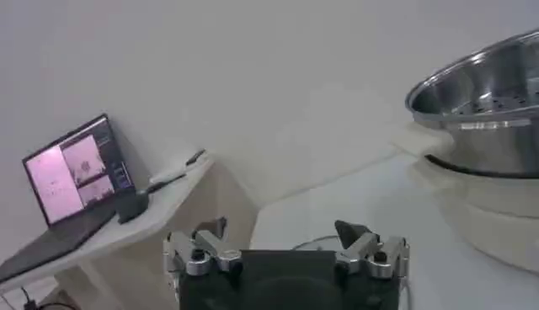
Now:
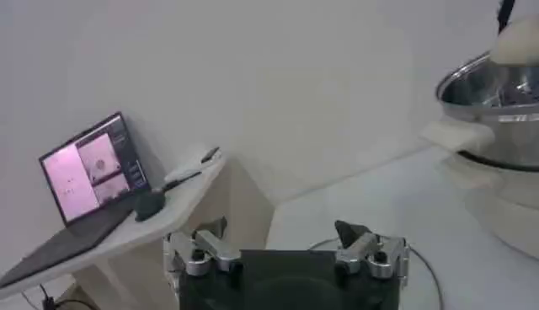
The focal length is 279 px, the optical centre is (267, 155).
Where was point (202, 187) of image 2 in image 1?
[186, 189]
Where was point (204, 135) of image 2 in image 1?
[190, 137]
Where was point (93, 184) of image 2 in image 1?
[78, 186]
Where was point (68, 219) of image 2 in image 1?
[51, 221]
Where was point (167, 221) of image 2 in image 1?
[150, 222]
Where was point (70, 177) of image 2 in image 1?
[54, 178]
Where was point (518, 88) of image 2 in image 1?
[482, 97]
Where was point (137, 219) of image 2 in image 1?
[120, 220]
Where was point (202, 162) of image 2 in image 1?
[187, 164]
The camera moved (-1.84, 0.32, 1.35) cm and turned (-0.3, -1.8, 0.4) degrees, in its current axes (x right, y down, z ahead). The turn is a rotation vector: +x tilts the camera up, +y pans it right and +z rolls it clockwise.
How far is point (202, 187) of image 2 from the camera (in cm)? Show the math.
In image 1: (186, 189)
Lens distortion: small
With the camera's turn undone = (186, 189) rotated by (0.3, 1.8, -0.4) degrees = (196, 188)
Disparity in x = 196 - 202 = -6 px, too small to triangulate
Depth: about 62.4 cm
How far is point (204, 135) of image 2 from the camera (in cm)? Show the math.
In image 1: (190, 137)
Lens distortion: small
With the camera's turn undone = (190, 137) rotated by (0.3, 1.8, -0.4) degrees = (199, 136)
Disparity in x = 199 - 204 = -5 px, too small to triangulate
Depth: about 81.2 cm
